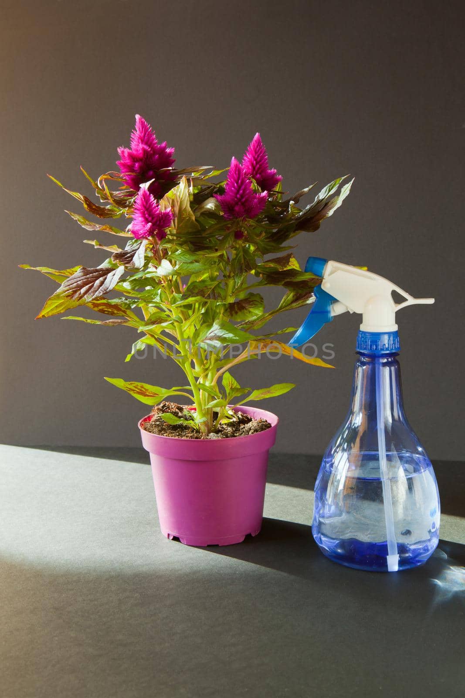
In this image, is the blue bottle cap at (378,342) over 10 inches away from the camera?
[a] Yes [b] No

a

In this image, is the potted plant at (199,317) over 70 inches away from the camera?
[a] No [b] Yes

a

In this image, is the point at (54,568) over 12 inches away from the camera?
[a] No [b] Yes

b

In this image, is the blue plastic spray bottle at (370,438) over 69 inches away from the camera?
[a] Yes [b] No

b

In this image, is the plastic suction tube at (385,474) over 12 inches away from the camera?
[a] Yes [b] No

a

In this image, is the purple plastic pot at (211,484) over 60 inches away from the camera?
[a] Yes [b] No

b

